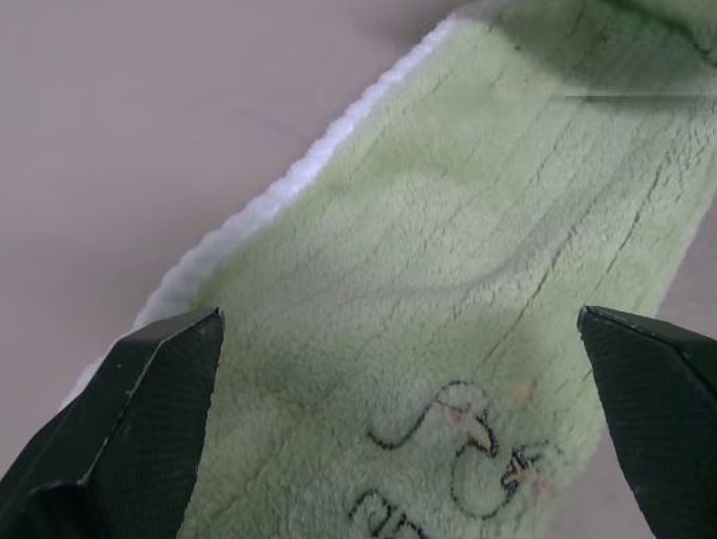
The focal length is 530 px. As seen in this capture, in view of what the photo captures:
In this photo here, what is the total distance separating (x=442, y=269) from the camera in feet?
0.429

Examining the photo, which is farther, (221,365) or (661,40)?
(661,40)

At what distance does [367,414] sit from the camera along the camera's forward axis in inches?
4.17

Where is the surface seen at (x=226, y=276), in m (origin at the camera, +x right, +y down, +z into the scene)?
(-0.032, 0.002, 0.126)

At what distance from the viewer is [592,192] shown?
0.149 meters

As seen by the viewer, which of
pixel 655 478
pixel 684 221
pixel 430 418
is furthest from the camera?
pixel 684 221

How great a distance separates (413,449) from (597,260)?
0.072 meters

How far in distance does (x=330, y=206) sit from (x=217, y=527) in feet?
0.272

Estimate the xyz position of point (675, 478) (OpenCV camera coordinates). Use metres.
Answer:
(0.045, 0.029, 0.073)

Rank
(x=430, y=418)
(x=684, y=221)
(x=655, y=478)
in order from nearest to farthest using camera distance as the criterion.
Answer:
1. (x=655, y=478)
2. (x=430, y=418)
3. (x=684, y=221)

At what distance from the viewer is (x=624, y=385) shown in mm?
88

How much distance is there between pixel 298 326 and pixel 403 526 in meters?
0.046

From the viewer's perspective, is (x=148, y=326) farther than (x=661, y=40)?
No

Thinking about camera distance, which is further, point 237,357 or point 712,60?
point 712,60

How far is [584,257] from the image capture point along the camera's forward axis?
136 mm

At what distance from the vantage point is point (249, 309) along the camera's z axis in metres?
0.120

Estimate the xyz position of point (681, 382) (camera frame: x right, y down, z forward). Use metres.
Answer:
(0.045, 0.016, 0.072)

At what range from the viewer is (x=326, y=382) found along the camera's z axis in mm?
109

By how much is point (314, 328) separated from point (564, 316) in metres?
0.060

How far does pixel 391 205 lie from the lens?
14.4 centimetres

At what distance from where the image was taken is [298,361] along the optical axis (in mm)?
111

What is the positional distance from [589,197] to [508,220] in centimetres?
2.6

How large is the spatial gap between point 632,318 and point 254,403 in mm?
73
